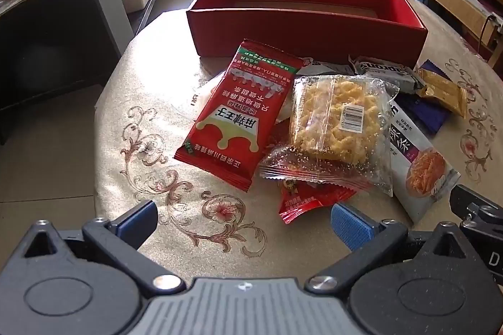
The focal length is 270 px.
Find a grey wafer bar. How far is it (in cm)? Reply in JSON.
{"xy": [386, 72], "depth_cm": 23.8}
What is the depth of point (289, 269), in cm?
17.4
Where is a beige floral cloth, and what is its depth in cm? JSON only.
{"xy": [178, 179], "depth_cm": 22.6}
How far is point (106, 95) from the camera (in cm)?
30.8
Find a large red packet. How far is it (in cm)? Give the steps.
Position in the image: (242, 115)
Opposite edges: (210, 95), (273, 126)
Apparent size = √((273 - 210)² + (126 - 95)²) = 70 px
Actual size ≈ 5.6 cm
Distance = focal length · actual size / apparent size = 270 · 5.6 / 70 = 21.6 cm
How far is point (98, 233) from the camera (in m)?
0.078
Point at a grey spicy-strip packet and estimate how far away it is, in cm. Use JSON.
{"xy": [418, 161], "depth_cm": 18.9}
